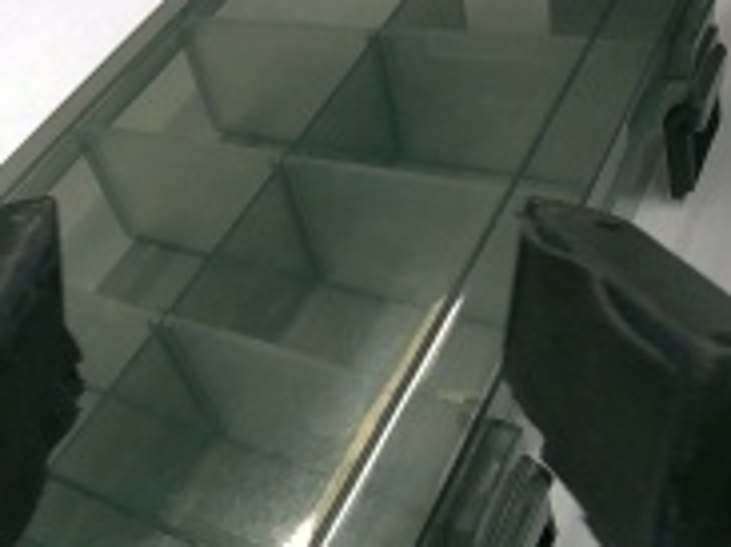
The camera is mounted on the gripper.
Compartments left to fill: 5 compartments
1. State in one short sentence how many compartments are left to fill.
There are 5 compartments left to fill.
2. How far off is pixel x=657, y=97 from whoever took this picture?
19.1 cm
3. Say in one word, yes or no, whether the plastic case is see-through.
Yes
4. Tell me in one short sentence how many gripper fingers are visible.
There are two gripper fingers visible.
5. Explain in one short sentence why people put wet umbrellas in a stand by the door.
They do it so that the dripping water doesn't wet the floor in the rest of the house.
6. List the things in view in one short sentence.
I can see a clear plastic case with divided compartments, two dark gripper fingers and a white surface.
